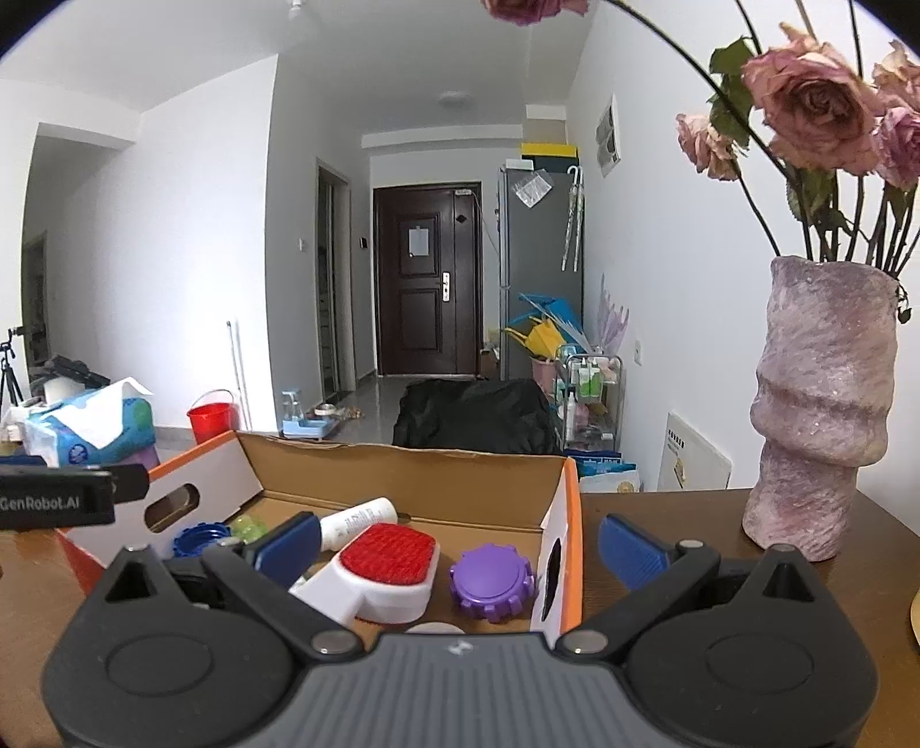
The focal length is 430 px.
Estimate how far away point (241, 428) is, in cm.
267.1
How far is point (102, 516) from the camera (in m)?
0.129
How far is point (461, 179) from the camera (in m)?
4.090
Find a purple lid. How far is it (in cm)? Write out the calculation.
Position in the image: (492, 580)
Opposite edges: (453, 597), (531, 568)
Apparent size = sqrt((531 - 453)^2 + (597 - 568)^2) = 83 px
Actual size ≈ 5.3 cm
Distance from the camera = focal length * actual size / apparent size = 430 * 5.3 / 83 = 27.5 cm
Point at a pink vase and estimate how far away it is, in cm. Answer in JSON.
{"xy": [821, 414], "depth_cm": 23.2}
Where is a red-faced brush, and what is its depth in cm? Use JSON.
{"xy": [384, 561], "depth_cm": 21.7}
